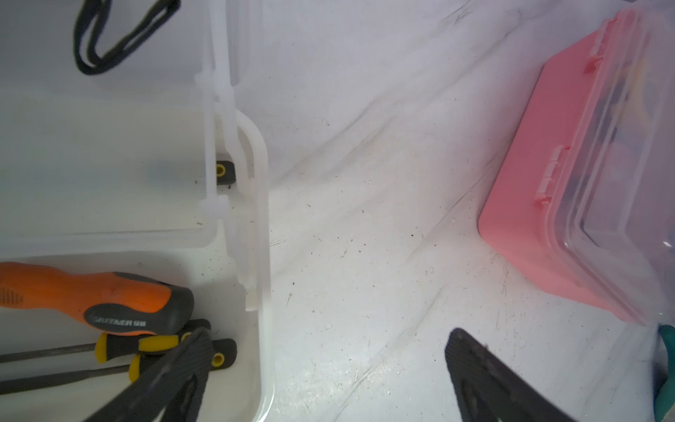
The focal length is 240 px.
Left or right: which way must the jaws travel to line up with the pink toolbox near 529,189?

Relative to my fingers, the pink toolbox near 529,189 is on my right.

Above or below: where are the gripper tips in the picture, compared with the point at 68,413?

In the picture, the gripper tips are above the point at 68,413.

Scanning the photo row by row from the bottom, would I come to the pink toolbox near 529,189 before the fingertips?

No.

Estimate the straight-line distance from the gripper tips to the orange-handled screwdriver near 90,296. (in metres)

From the fingertips, the distance to the orange-handled screwdriver near 90,296 comes to 0.137 metres.

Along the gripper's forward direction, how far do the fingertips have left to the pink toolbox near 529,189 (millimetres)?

Measured along the approach axis, the fingertips are short of the pink toolbox near 529,189 by 139 millimetres.

